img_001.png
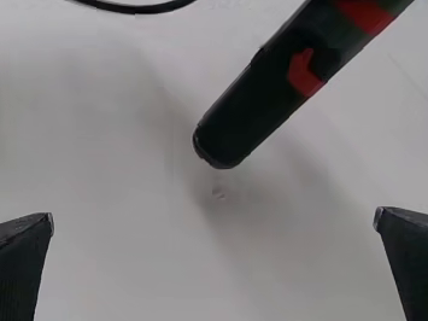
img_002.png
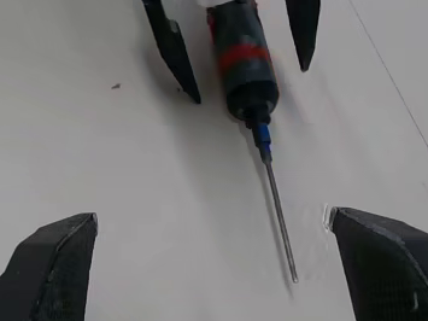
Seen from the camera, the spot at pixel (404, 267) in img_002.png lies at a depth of 2.9 inches.
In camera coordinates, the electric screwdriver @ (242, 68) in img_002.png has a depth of 11.4 inches.
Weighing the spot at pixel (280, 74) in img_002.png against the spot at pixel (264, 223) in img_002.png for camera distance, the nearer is the spot at pixel (264, 223) in img_002.png.
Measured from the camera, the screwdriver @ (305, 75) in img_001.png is 7.8 inches away.
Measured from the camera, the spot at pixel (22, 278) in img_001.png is 3.2 inches away.
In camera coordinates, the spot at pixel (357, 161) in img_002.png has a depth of 12.8 inches.
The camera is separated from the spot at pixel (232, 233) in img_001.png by 11.4 inches.
